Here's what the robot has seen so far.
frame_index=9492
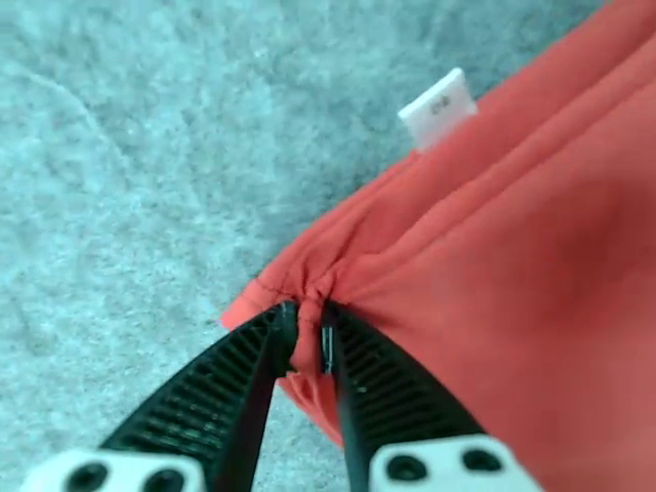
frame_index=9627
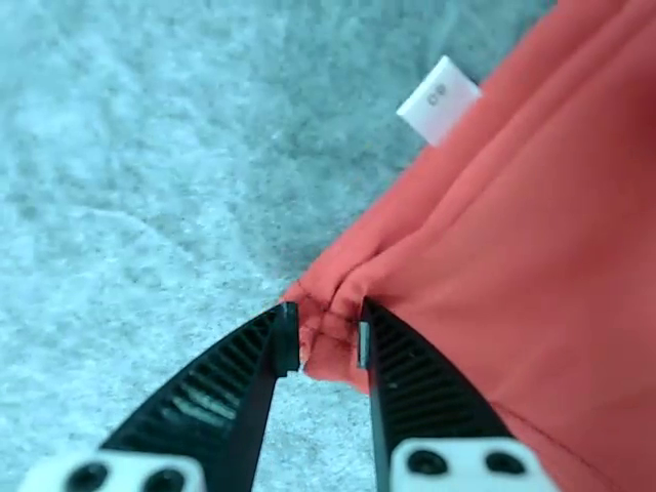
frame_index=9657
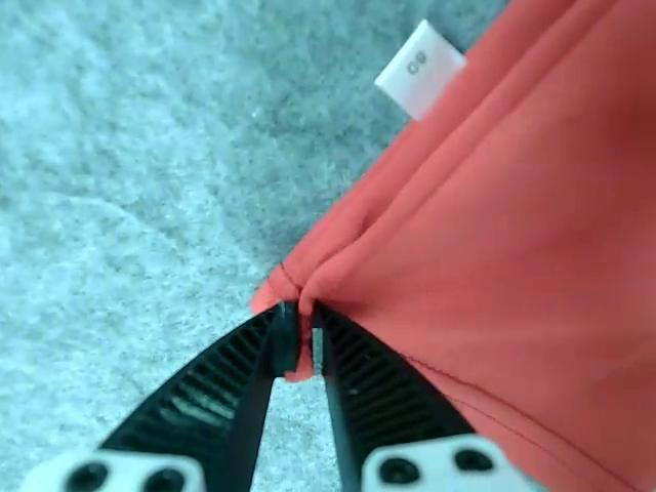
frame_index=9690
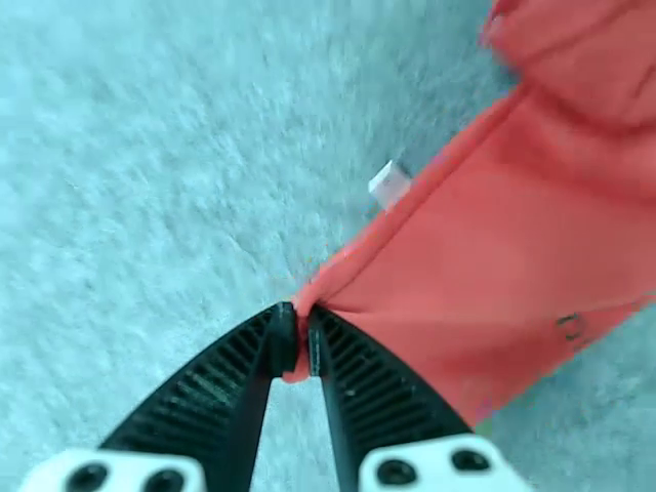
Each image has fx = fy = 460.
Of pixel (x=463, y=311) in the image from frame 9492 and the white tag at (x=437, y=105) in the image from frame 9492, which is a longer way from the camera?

Pixel (x=463, y=311) in the image from frame 9492.

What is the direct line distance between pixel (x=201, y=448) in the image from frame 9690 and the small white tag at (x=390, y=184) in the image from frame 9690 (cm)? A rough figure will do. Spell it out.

Fifteen centimetres.

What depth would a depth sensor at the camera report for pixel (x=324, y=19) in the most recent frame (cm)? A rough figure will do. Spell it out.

Nineteen centimetres.

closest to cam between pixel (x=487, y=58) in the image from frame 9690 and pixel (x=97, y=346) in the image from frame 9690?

Pixel (x=487, y=58) in the image from frame 9690.

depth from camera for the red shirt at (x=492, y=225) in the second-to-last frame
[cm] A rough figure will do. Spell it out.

Twelve centimetres.

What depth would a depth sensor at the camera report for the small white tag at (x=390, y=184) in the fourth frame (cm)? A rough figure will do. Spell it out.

Twenty-one centimetres.

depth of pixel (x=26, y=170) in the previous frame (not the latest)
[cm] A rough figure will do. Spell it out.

Eleven centimetres.

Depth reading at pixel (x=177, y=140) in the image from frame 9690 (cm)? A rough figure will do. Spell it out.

Twenty centimetres.

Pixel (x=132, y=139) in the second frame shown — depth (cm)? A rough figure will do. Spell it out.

Eleven centimetres.

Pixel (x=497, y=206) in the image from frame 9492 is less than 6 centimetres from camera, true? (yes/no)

No.

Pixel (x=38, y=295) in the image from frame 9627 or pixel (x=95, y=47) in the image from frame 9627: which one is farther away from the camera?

Pixel (x=38, y=295) in the image from frame 9627.

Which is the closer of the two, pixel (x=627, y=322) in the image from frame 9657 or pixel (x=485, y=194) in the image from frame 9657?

Pixel (x=485, y=194) in the image from frame 9657.

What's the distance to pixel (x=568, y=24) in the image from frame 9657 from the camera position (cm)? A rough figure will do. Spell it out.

Ten centimetres.

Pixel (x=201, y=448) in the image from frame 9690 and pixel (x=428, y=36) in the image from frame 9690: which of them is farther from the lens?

Pixel (x=428, y=36) in the image from frame 9690.

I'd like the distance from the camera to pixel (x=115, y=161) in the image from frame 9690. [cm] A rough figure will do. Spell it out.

Twenty-one centimetres.

